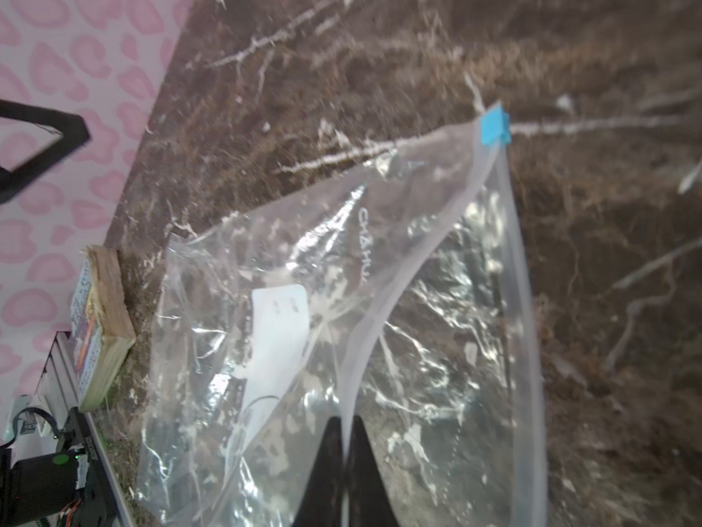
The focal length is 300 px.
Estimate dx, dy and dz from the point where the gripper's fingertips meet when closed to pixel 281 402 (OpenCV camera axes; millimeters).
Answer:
(-50, 50, 132)

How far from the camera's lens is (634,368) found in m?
0.127

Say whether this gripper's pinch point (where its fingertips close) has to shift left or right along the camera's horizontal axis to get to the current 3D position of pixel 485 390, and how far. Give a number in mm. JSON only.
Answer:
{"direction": "right", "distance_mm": 73}

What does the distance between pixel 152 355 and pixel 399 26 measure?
0.411 metres

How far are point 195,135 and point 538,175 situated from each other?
42.1 centimetres

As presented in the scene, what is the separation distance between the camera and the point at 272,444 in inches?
8.80

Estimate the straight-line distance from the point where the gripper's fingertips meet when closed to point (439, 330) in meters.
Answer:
0.098

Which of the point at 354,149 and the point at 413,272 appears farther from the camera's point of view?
the point at 354,149

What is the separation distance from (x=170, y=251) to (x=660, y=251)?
1.456ft

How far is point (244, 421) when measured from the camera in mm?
244

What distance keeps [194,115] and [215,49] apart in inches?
3.84

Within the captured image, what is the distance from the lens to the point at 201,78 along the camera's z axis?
436 mm

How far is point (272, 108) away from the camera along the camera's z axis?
31.7 cm

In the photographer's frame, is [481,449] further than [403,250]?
No

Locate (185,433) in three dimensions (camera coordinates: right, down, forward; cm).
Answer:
(-16.2, 15.5, 28.4)

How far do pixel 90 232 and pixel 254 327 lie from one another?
530 mm

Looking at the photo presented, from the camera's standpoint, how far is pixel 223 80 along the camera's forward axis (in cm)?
39.6

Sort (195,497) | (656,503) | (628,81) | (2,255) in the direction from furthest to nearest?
(2,255) → (195,497) → (628,81) → (656,503)

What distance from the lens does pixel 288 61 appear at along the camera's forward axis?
31.9cm

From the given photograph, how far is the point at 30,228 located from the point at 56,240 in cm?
3.8

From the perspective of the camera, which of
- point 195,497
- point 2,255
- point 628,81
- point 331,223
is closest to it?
point 628,81

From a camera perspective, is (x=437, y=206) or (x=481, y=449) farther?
(x=437, y=206)

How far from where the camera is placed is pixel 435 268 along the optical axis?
0.183 m

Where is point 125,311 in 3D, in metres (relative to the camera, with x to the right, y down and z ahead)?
(-0.315, 0.063, 0.404)

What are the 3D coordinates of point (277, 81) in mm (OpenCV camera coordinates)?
(-81, -187, 323)

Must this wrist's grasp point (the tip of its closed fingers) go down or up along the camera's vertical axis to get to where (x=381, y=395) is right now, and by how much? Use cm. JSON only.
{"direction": "down", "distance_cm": 2.7}

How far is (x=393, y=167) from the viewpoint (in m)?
0.215
